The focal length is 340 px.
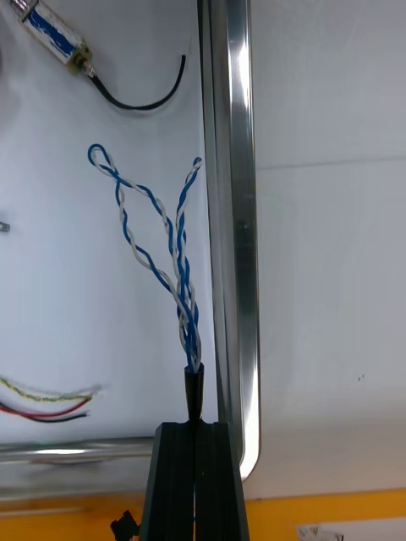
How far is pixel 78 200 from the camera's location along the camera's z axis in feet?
0.62

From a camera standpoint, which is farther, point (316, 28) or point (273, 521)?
point (273, 521)

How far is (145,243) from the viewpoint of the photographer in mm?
197

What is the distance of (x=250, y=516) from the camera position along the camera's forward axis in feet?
0.76

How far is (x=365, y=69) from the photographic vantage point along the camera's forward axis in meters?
0.18

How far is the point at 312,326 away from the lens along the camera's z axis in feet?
0.69

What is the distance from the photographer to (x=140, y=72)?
0.17 meters

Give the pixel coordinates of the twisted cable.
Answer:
(189,322)

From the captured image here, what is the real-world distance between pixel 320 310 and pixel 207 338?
0.239ft

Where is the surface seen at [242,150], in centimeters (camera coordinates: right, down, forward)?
(2.2, -5.7, 15.7)

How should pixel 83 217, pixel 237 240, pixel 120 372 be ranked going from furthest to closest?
pixel 120 372
pixel 83 217
pixel 237 240

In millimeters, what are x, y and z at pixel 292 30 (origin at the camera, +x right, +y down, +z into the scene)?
(50, -126, 173)

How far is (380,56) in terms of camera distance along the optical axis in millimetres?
176

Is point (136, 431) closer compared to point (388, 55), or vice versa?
point (388, 55)

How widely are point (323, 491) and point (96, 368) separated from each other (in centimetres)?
18.9

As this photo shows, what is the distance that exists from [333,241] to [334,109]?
74 millimetres

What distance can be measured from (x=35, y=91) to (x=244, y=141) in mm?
115

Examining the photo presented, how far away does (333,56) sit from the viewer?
176mm
